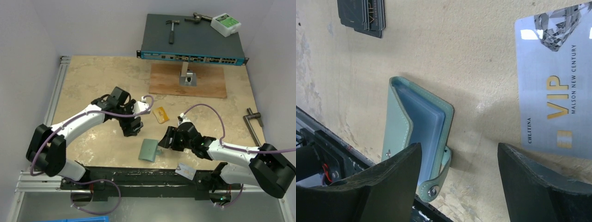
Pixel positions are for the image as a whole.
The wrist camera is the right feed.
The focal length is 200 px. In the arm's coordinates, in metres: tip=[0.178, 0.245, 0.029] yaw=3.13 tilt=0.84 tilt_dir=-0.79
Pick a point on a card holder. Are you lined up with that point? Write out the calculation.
Card holder: pixel (419, 125)
Where the gripper would land if it went straight down: (476, 140)
Error right in the picture: about -0.052 m
Error up in the picture: about 0.006 m
Picture right, in the arm's axes = (cos(yaw), sin(yaw)) = (cos(3.13), sin(3.13)) = (-1.000, 0.012)
Picture up, in the arm's axes = (-sin(yaw), cos(yaw)) = (-0.012, -1.000)
Move = error right * picture right + error up * picture up = -0.052 * (-1.000, 0.012) + 0.006 * (-0.012, -1.000) = (0.052, -0.007) m
Target = tip + move = (0.178, 0.245) + (0.052, -0.007) = (0.230, 0.238) m
Length of the move = sqrt(0.052^2 + (-0.007)^2) = 0.052 m
Lined up (within 0.02 m)? 0.052 >= 0.02, so no
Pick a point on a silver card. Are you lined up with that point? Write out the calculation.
Silver card: pixel (569, 79)
Where the gripper would land if it went straight down: (476, 140)
Error right in the picture: about 0.063 m
Error up in the picture: about 0.053 m
Picture right, in the arm's axes = (cos(yaw), sin(yaw)) = (cos(3.13), sin(3.13)) = (-1.000, 0.012)
Picture up, in the arm's axes = (-sin(yaw), cos(yaw)) = (-0.012, -1.000)
Move = error right * picture right + error up * picture up = 0.063 * (-1.000, 0.012) + 0.053 * (-0.012, -1.000) = (-0.064, -0.052) m
Target = tip + move = (0.178, 0.245) + (-0.064, -0.052) = (0.114, 0.193) m
Length of the move = sqrt((-0.064)^2 + (-0.052)^2) = 0.082 m
Lined up (within 0.02 m)? 0.082 >= 0.02, so no
